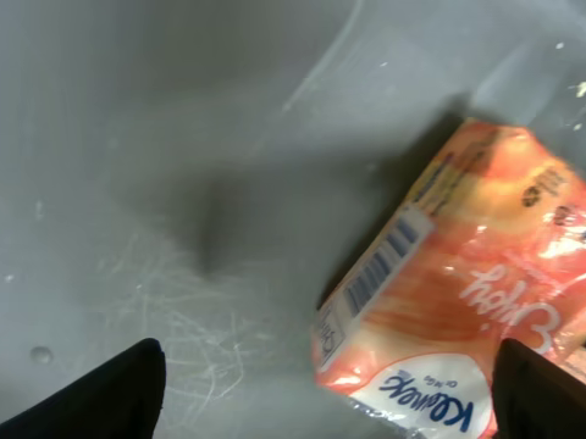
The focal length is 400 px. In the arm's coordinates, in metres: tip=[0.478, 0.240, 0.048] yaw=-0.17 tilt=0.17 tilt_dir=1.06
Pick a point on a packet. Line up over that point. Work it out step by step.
Packet: at (449, 300)
Going straight down, the gripper lands at: (313, 289)
Error right in the image ~ 0.034 m
Error up in the image ~ 0.011 m, after correcting for the viewing angle (in raw pixels, the point is below the landing spot)
Image right, in the arm's axes = (cos(yaw), sin(yaw)) = (cos(-0.17), sin(-0.17)) = (0.986, -0.169)
Image up, in the arm's axes = (-sin(yaw), cos(yaw)) = (0.169, 0.986)
Move = error right * image right + error up * image up = 0.034 * (0.986, -0.169) + 0.011 * (0.169, 0.986) = (0.035, 0.005) m
New position = tip + move = (0.478, 0.240) + (0.035, 0.005) = (0.513, 0.245) m
Length of the move = sqrt(0.035**2 + 0.005**2) = 0.035 m
Lined up before the move (within 0.02 m)? 0.035 >= 0.02, so no
